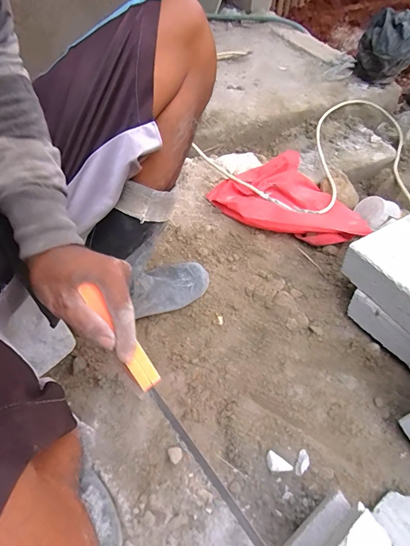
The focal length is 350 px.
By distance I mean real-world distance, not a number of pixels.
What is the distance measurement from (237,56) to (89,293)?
1.335m

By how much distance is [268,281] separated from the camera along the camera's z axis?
74.4 centimetres

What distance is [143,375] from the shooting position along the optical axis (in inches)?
13.54

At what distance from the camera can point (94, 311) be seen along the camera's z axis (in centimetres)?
32.8

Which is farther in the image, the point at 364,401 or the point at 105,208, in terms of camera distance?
the point at 364,401

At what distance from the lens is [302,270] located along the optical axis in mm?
747

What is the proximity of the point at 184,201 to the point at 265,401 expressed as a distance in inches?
19.62

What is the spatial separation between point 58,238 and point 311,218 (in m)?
0.613

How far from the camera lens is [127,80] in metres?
0.408

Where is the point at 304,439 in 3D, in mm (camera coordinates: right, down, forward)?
(149, 250, 531)

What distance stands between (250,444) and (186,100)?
0.485 meters

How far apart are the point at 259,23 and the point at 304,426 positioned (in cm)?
166.3

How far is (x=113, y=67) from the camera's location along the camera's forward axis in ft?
1.341

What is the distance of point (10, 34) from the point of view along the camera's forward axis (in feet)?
1.089

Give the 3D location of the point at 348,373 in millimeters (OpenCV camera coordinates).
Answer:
(243, 171, 600)

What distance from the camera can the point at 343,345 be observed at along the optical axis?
25.45 inches

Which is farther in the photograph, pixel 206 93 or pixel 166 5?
pixel 206 93

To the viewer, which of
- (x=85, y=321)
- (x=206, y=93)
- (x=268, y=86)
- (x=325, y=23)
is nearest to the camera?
(x=85, y=321)

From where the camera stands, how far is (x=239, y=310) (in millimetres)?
684

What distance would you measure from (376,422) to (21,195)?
58.3cm

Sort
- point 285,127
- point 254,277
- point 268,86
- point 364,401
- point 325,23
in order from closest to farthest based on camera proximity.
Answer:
point 364,401, point 254,277, point 285,127, point 268,86, point 325,23

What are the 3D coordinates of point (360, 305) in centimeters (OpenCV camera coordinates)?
(28.3, 5.9, 64.3)

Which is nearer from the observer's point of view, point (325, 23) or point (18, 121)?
point (18, 121)
